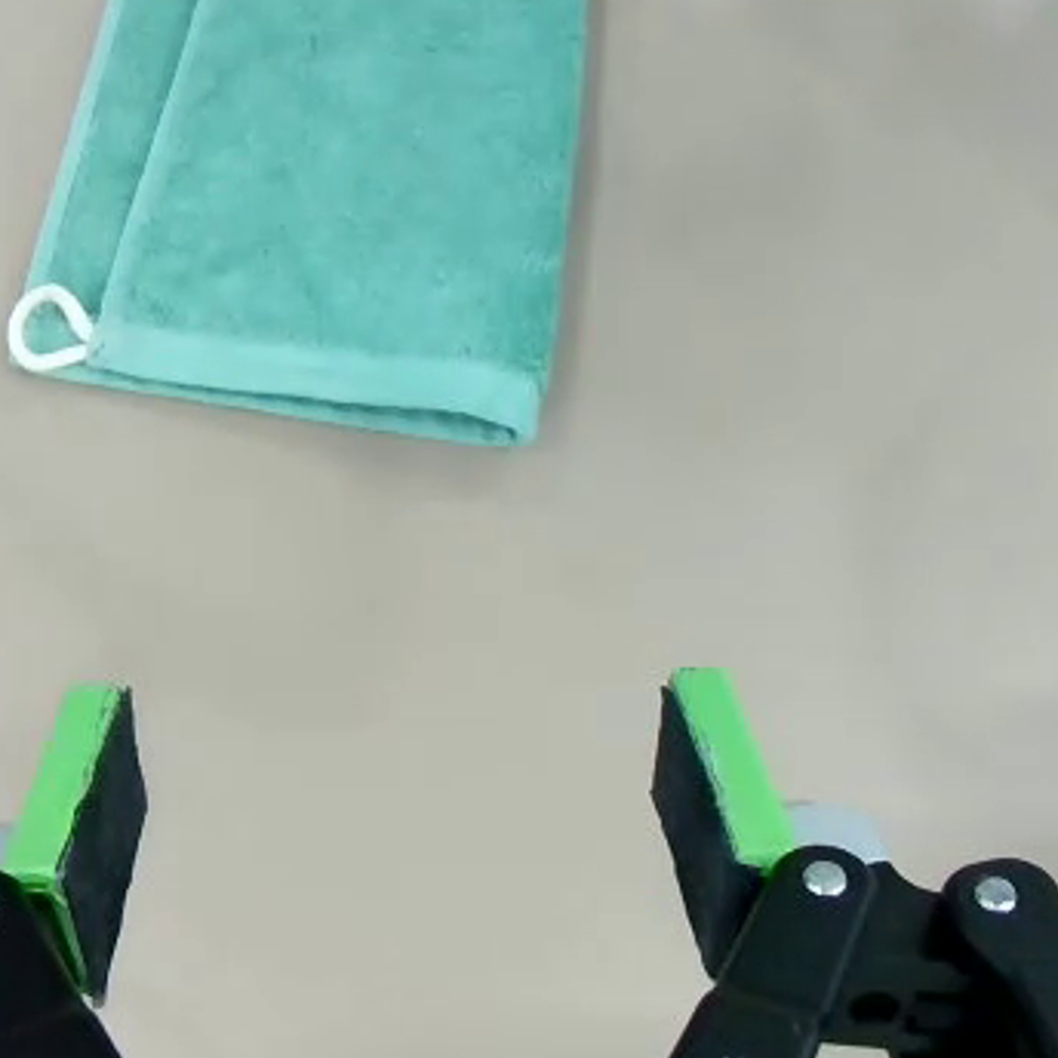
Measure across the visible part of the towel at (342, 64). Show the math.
True size ≈ 19.1 cm
Opposite edges: (104, 29), (581, 100)
Apparent size = sqrt((581 - 104)^2 + (100 - 29)^2) = 482 px
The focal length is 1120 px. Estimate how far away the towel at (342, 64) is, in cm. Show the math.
Distance = focal length * true size / apparent size = 1120 * 19.1 / 482 = 44.4 cm
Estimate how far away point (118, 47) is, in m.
0.412
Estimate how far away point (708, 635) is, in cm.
37.1
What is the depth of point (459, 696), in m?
0.357
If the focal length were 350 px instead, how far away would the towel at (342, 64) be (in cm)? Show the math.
Distance = focal length * true size / apparent size = 350 * 19.1 / 482 = 13.9 cm
